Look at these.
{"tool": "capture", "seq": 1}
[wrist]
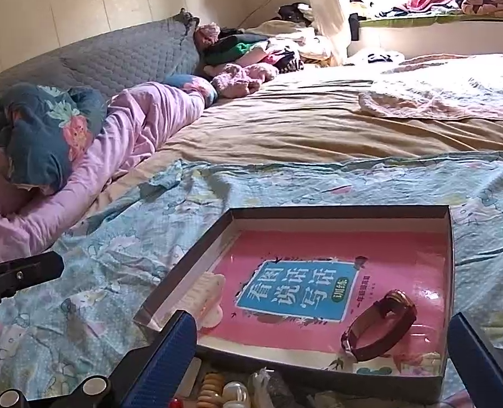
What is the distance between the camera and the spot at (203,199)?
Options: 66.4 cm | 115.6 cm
66.4 cm
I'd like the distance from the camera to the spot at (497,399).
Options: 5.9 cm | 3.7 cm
5.9 cm
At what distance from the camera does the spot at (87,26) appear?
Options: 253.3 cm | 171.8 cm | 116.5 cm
171.8 cm
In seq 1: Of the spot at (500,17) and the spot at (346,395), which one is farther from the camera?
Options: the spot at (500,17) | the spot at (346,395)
the spot at (500,17)
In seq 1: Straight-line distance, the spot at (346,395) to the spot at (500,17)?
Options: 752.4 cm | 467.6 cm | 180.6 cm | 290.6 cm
290.6 cm
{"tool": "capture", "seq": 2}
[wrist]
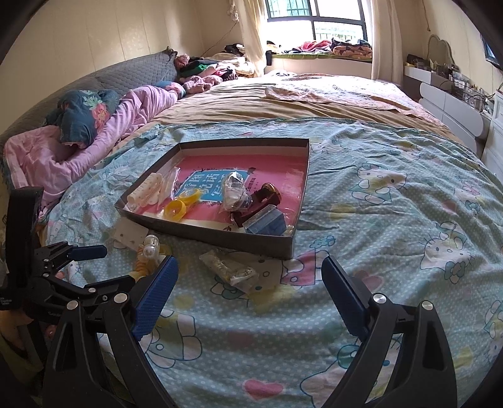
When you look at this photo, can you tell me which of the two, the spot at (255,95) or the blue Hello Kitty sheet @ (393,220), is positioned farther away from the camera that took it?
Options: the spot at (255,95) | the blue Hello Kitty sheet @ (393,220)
the spot at (255,95)
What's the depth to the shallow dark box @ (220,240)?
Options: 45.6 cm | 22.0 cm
22.0 cm
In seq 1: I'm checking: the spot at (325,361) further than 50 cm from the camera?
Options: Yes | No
No
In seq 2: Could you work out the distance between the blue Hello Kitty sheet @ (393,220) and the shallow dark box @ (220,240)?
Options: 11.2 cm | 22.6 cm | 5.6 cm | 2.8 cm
22.6 cm
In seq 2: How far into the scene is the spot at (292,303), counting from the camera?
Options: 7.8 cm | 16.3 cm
16.3 cm
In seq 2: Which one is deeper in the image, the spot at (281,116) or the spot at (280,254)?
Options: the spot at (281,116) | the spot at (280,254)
the spot at (281,116)
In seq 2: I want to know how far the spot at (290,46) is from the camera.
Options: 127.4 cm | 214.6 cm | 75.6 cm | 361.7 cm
214.6 cm
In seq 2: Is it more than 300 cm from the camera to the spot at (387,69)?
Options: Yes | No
No
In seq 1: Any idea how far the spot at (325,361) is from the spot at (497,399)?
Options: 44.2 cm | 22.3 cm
22.3 cm
